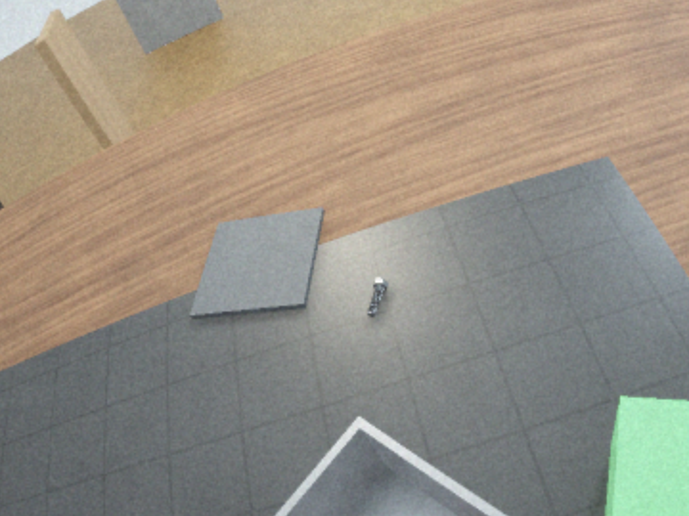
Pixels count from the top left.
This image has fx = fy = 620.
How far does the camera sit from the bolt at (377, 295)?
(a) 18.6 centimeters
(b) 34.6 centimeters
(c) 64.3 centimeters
b
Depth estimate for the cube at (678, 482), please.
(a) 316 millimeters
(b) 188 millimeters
b
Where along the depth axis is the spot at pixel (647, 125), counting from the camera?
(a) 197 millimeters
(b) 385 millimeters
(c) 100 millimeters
b
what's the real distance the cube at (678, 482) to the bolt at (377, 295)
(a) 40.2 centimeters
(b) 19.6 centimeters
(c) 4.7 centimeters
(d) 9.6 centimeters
b
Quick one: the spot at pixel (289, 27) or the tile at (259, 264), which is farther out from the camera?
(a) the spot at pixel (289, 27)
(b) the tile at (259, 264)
a
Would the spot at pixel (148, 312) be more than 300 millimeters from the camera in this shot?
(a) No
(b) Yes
b
